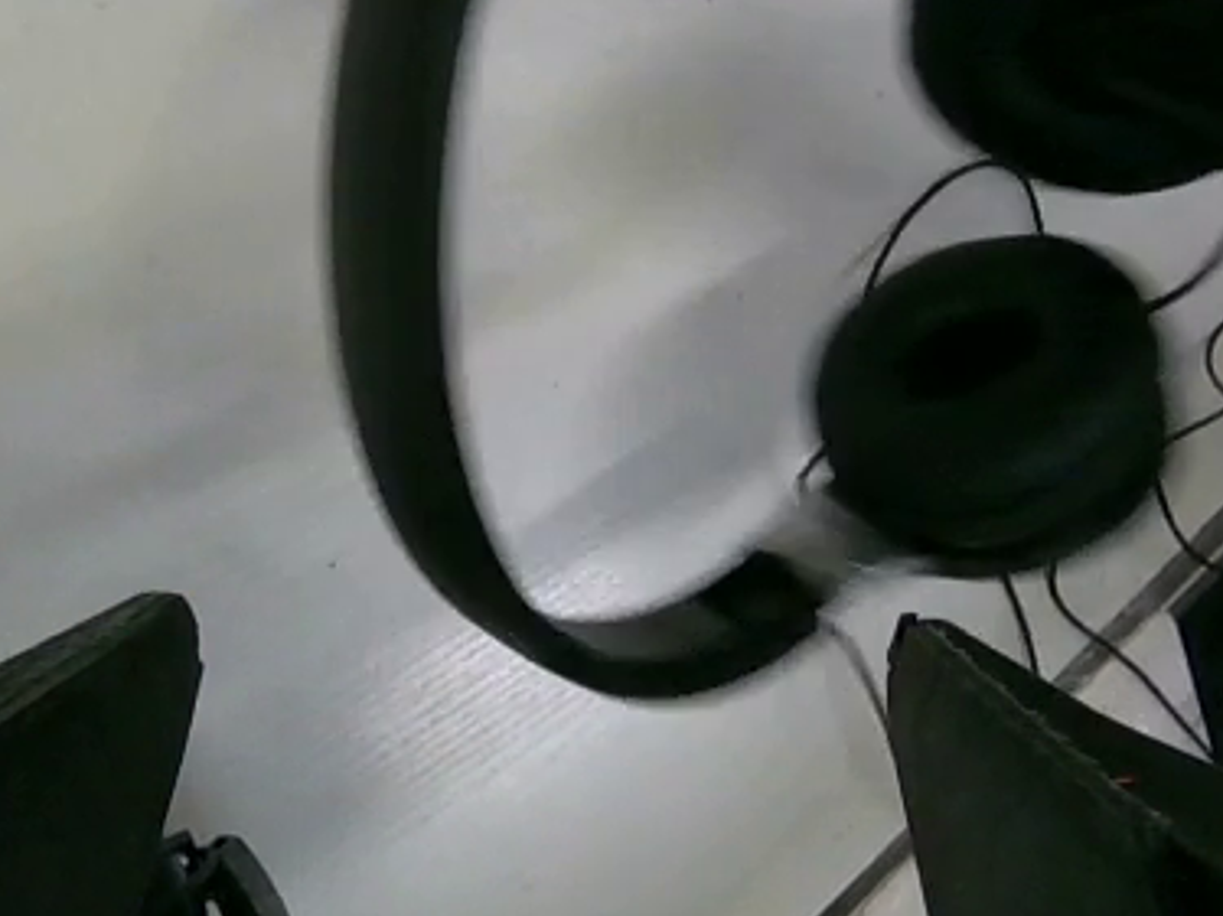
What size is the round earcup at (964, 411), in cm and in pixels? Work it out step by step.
Real span ~ 6.0 cm
Endpoints: (820, 429), (1160, 387)
Apparent span = sqrt((1160 - 820)**2 + (429 - 387)**2) = 343 px
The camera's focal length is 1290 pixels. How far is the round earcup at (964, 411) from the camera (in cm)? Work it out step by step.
Depth = focal length * real span / apparent span = 1290 * 6.0 / 343 = 22.6 cm
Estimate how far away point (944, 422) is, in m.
0.231
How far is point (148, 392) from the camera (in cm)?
28.2
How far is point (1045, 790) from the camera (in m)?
0.097
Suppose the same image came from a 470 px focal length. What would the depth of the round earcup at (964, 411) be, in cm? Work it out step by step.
Depth = focal length * real span / apparent span = 470 * 6.0 / 343 = 8.2 cm
